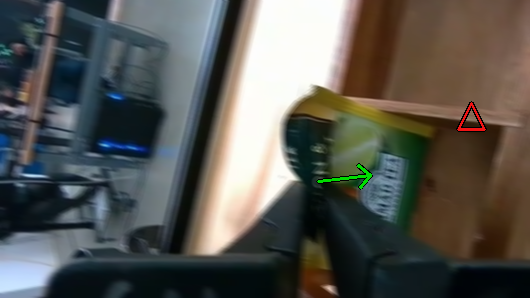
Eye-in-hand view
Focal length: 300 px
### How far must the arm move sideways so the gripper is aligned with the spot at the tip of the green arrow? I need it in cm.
Right 2.0 centimeters

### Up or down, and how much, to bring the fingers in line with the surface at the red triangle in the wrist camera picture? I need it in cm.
Up 3.2 centimeters

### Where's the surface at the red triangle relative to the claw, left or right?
Right

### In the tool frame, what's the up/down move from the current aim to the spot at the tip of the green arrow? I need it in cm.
Up 0.7 centimeters

